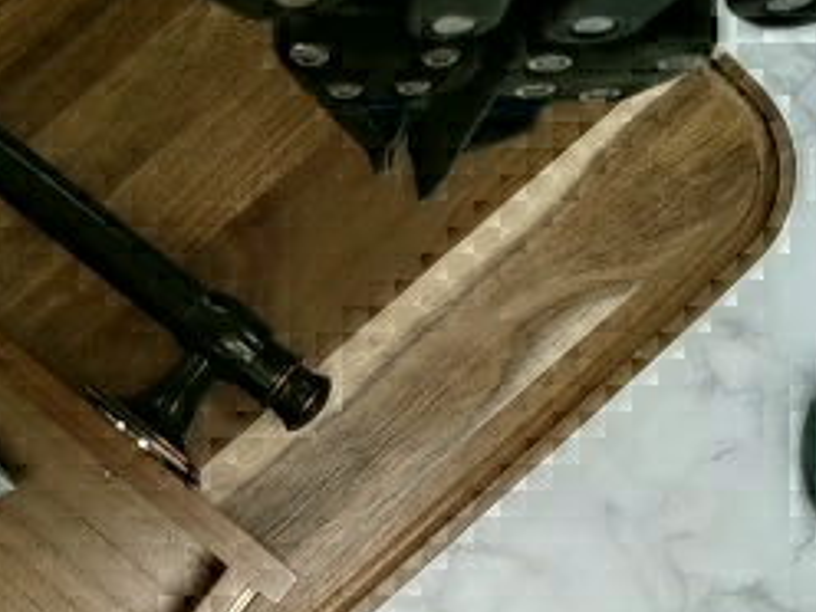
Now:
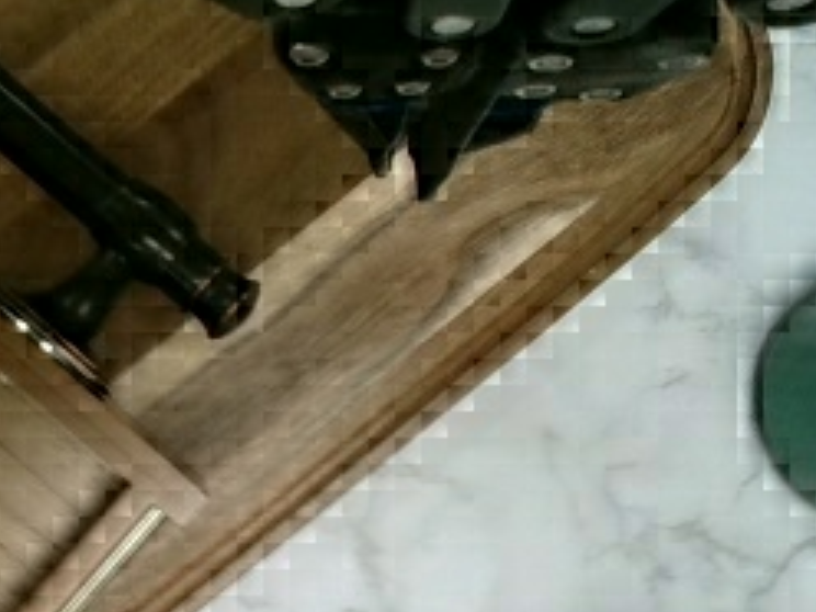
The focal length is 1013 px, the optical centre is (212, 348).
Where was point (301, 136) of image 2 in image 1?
[359, 241]
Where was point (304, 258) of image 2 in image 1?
[367, 350]
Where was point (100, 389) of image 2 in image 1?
[192, 481]
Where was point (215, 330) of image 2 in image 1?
[292, 424]
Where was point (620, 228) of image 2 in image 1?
[666, 308]
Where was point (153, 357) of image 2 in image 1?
[233, 447]
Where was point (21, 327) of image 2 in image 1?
[120, 426]
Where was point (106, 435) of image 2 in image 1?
[201, 519]
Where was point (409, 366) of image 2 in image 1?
[473, 448]
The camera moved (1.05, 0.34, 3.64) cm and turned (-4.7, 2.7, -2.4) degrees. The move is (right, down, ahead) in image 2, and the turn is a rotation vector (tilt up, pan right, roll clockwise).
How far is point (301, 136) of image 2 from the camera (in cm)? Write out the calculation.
Match in image 1: (359, 241)
Lens distortion: small
Without the rotation = (359, 241) rotated by (4.7, -2.7, 2.4) degrees = (318, 162)
Shift in y = 162 - 136 = 26 px
Pixels from centre = 162 - 348 = -186 px
Depth = (focal length × move down - pixels from centre × move ahead) / shift = (1013 × 0.34 - (-186) × 3.64) / 26 = (344.42 - (-677.04)) / 26 = 1021.46 / 26 = 39.3 cm
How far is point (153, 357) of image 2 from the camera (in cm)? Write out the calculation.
Match in image 1: (233, 447)
Lens distortion: small
Without the rotation = (233, 447) rotated by (4.7, -2.7, 2.4) degrees = (183, 363)
Shift in x = 183 - 153 = 30 px
Pixels from centre = 183 - 212 = -29 px
Depth = (focal length × move right - pixels from centre × move ahead) / shift = (1013 × 1.05 - (-29) × 3.64) / 30 = (1063.65 - (-105.56)) / 30 = 1169.21 / 30 = 39.0 cm
